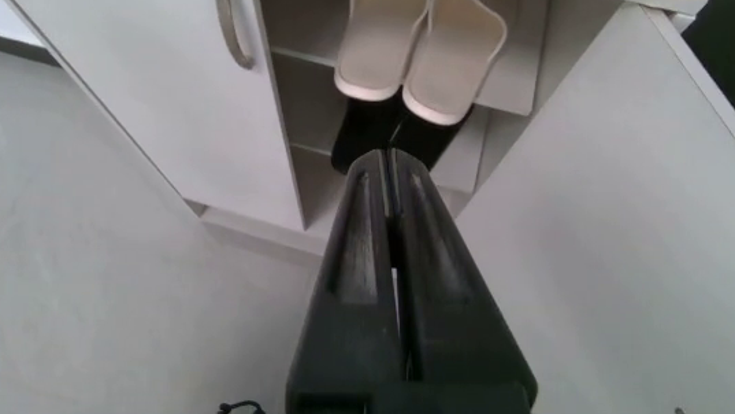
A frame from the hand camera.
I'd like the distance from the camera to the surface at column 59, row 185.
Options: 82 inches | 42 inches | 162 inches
42 inches

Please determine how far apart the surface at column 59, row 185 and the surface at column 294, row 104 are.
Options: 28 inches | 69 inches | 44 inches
28 inches

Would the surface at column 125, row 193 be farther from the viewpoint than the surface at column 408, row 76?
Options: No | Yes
Yes

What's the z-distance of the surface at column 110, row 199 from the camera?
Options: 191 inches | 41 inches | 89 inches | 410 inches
41 inches

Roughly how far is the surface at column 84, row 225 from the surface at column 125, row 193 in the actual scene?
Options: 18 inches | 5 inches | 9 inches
5 inches

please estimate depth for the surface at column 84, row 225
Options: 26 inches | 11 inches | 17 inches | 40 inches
40 inches

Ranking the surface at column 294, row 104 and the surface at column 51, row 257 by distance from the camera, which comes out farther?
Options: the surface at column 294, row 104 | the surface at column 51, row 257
the surface at column 51, row 257

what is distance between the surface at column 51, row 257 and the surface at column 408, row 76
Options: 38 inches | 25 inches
38 inches

